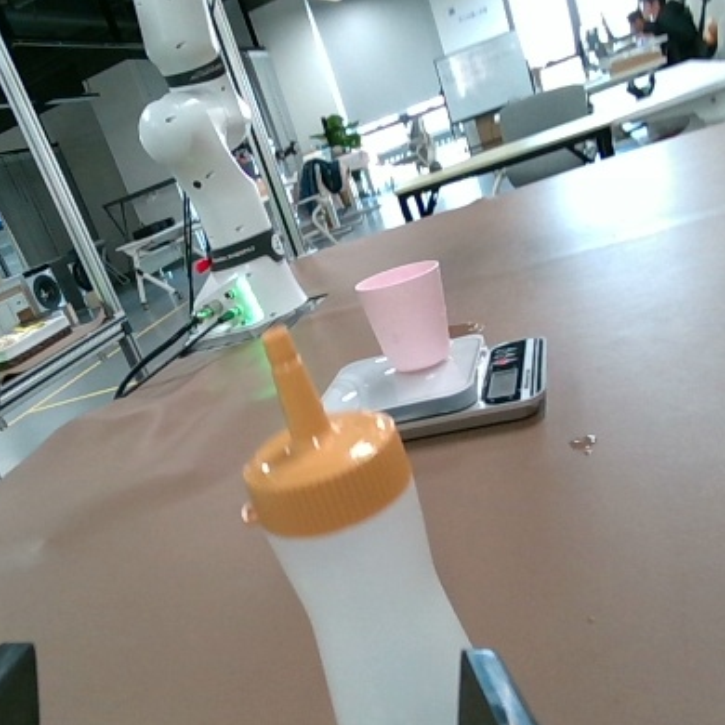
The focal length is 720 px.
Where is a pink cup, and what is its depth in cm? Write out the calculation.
Position in the image: (402, 300)
Edge pixels: (373, 330), (445, 306)
Size in pixels = sqrt((445 - 373)^2 + (330 - 306)^2) = 76 px
True size: about 6.6 cm
Depth = focal length * true size / size in pixels = 720 * 6.6 / 76 = 62.5 cm
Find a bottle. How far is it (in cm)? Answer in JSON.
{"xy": [331, 495], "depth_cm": 21.5}
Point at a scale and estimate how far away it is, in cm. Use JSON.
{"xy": [486, 387], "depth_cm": 59.9}
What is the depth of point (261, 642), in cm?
41.9
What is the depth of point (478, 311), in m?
0.883
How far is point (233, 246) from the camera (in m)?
1.197
